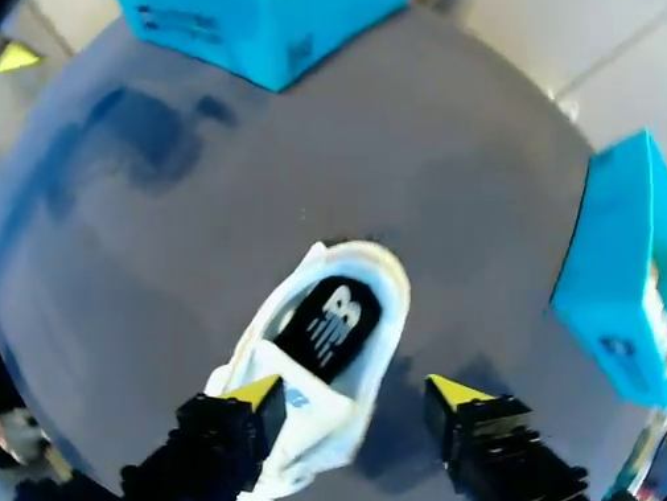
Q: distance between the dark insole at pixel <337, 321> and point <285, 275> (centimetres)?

around 7.1 cm

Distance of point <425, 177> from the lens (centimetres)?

around 27.3 cm

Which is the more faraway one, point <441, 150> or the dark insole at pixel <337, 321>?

point <441, 150>

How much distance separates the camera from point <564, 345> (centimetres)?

around 25.8 cm

